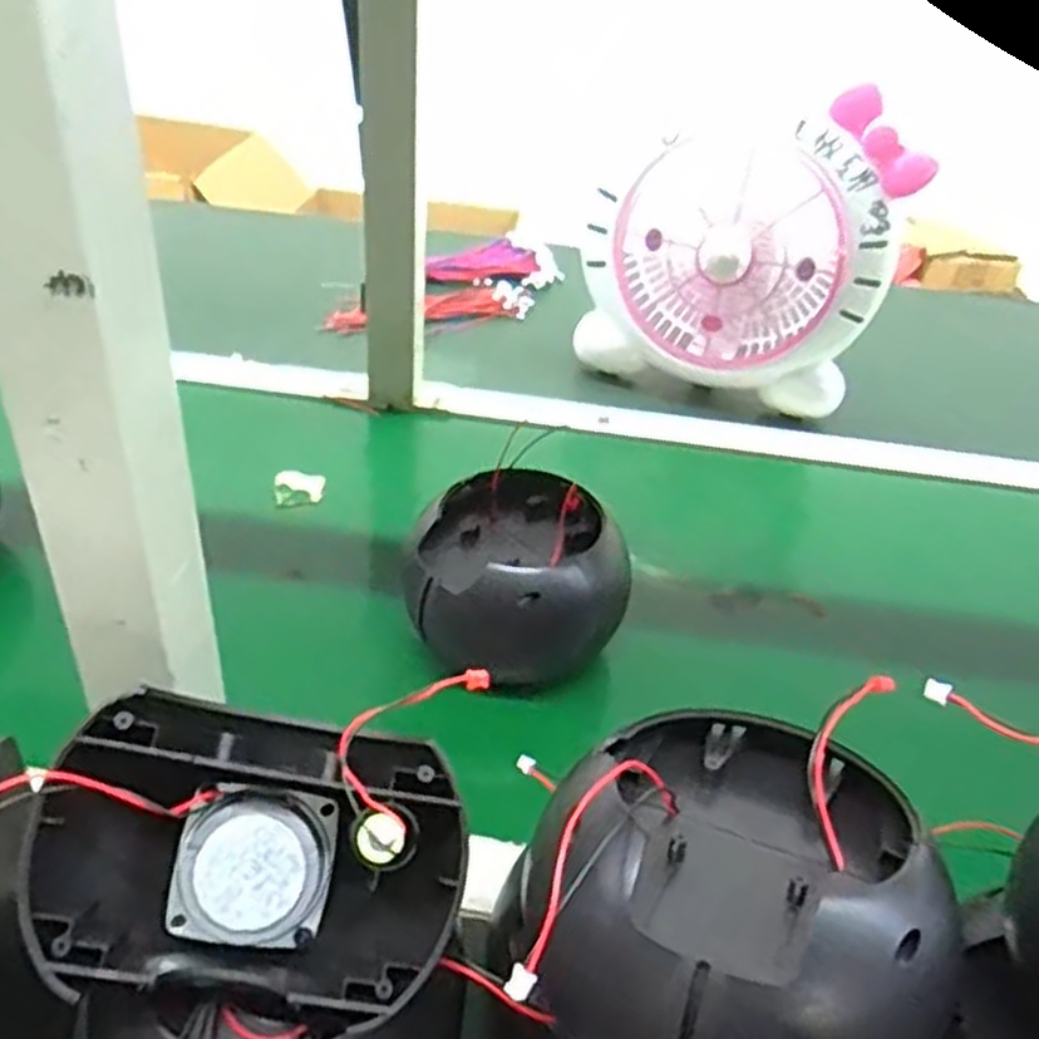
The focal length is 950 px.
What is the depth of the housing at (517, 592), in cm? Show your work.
Opposite edges: (403, 578), (632, 578)
True span: about 13.6 cm
Span in pixels = 632 - 403 = 229 px
Distance = focal length * true span / span in pixels = 950 * 13.6 / 229 = 56.4 cm
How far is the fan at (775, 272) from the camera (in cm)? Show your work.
Opposite edges: (578, 246), (900, 246)
True span: about 28.1 cm
Span in pixels = 900 - 578 = 322 px
Distance = focal length * true span / span in pixels = 950 * 28.1 / 322 = 82.9 cm
